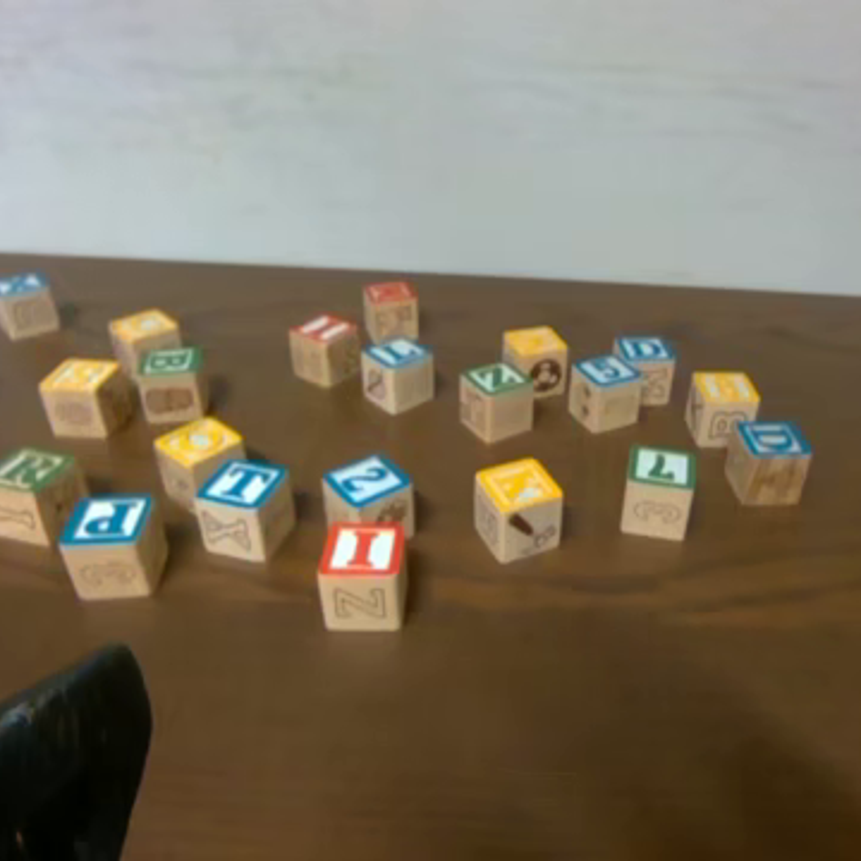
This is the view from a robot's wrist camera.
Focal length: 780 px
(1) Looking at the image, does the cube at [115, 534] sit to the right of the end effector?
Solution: no
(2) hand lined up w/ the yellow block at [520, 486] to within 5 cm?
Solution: no
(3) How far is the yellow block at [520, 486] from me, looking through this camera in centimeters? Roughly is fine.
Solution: 34 cm
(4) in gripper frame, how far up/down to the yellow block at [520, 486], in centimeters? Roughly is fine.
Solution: 9 cm down
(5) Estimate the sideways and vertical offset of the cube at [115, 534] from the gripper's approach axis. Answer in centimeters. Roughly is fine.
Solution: 16 cm left; 9 cm down
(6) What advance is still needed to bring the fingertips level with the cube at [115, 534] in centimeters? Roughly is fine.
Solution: 18 cm
